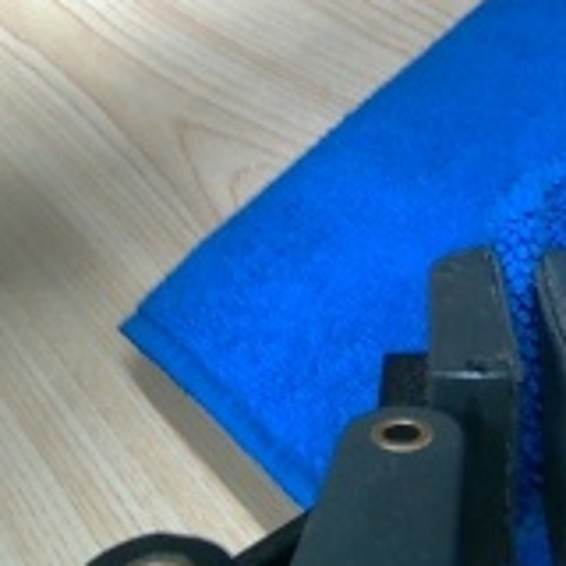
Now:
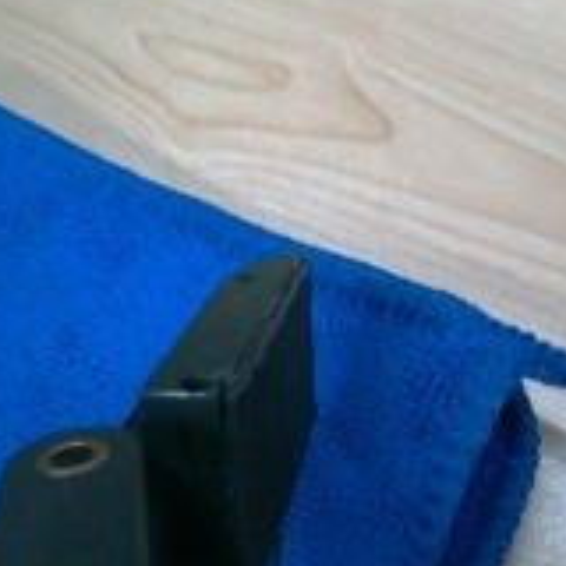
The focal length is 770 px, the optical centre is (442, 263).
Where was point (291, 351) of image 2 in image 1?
on the gripper
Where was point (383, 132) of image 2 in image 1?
out of view
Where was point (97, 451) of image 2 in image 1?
on the gripper
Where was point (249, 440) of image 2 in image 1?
on the gripper
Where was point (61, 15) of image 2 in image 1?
out of view
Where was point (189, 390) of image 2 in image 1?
on the gripper
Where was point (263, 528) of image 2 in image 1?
on the gripper
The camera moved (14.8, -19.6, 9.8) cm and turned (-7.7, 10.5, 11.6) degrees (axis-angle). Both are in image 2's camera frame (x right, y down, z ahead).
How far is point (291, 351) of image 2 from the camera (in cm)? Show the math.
Same point in image 1: it moves with the camera, so can't triangulate
Estimated depth ≈ 8.5 cm
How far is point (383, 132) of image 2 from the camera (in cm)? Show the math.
Same point in image 1: out of view, so can't triangulate
Estimated depth ≈ 14.4 cm
